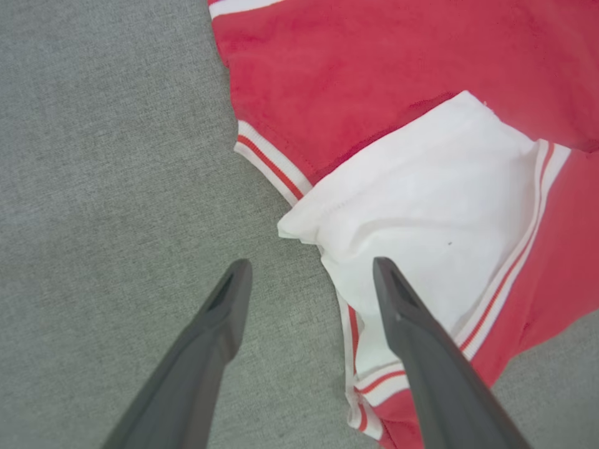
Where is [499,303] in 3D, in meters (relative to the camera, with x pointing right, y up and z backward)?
(0.118, -0.047, -0.174)

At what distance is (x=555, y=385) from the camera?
18.6 cm

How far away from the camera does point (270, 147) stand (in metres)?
0.173

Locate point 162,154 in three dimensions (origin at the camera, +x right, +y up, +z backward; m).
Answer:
(-0.081, 0.041, -0.184)

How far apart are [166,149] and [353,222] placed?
4.64 inches

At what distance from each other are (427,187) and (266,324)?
121 mm

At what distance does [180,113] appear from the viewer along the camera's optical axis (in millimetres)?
185

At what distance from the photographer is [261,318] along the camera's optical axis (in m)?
0.181

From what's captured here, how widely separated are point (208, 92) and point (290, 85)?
0.051 m

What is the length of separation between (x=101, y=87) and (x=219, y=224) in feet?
0.353

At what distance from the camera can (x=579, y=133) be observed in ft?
0.600

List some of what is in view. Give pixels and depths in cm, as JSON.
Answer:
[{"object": "white sleeve", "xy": [437, 212], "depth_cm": 16.8}]

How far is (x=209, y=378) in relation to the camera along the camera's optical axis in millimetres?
70

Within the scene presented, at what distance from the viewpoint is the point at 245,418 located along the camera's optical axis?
18.1 centimetres

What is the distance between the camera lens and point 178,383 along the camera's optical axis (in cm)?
6.3
